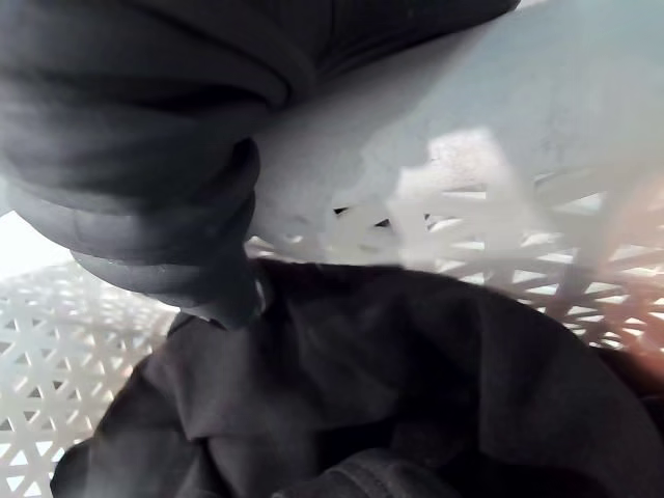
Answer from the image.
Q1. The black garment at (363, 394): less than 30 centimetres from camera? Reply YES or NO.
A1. YES

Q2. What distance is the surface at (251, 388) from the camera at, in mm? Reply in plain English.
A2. The estimated depth of the surface at (251, 388) from the camera is 121 millimetres.

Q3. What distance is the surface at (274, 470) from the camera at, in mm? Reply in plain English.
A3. Looking through the camera, the surface at (274, 470) is about 114 millimetres away.

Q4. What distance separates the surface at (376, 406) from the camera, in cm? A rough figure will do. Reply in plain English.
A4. In this image, the depth of the surface at (376, 406) is roughly 11 centimetres.

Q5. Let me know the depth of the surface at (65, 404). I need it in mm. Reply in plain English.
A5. From the lens, the surface at (65, 404) is about 166 millimetres away.

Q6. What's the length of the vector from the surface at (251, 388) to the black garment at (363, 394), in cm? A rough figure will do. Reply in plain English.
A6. The black garment at (363, 394) lies at a distance from the surface at (251, 388) of about 4 centimetres.

